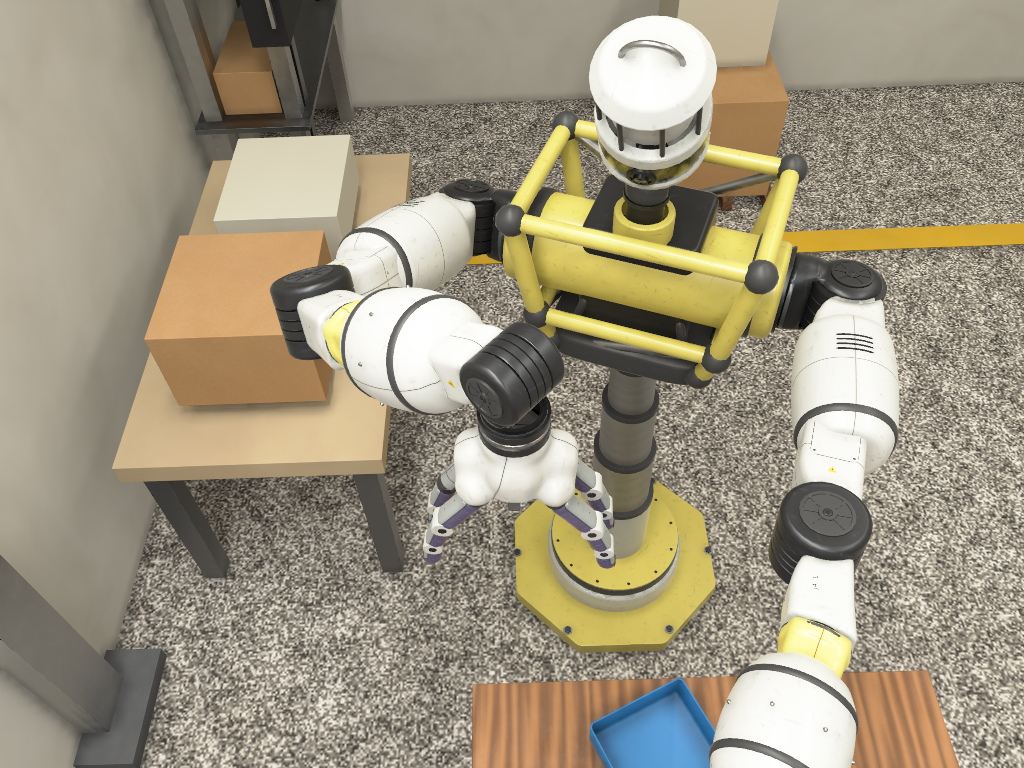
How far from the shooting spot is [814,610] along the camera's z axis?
3.502 ft

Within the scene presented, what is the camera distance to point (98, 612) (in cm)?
232.8

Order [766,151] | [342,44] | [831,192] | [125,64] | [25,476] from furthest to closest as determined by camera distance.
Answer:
[342,44] > [831,192] > [766,151] > [125,64] > [25,476]

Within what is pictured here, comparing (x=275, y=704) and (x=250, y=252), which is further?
(x=275, y=704)

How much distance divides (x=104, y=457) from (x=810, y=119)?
3.22 metres

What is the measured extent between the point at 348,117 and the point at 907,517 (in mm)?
2892

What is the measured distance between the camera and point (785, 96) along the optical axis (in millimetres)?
3191

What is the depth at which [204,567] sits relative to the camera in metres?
2.49

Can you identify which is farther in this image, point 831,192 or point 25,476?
point 831,192

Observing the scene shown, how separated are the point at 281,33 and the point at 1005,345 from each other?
264.0cm

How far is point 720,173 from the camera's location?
134.56 inches

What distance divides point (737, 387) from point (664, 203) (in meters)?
1.64

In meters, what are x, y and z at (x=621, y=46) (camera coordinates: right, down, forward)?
(0.147, -0.454, 1.168)

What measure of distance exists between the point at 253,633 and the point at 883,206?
2.85 metres

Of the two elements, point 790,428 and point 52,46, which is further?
point 790,428

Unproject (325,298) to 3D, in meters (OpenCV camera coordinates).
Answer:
(-0.256, -0.117, 1.192)

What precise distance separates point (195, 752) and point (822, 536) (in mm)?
1806

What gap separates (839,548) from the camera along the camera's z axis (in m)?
1.11

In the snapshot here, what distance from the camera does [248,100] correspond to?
3007 mm

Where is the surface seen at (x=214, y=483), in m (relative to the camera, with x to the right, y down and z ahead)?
(-0.945, 0.316, 2.758)

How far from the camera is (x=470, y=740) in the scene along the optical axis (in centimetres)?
222.9

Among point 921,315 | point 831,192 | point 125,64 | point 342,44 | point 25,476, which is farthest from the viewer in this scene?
point 342,44

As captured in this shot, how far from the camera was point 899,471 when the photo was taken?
2707 mm
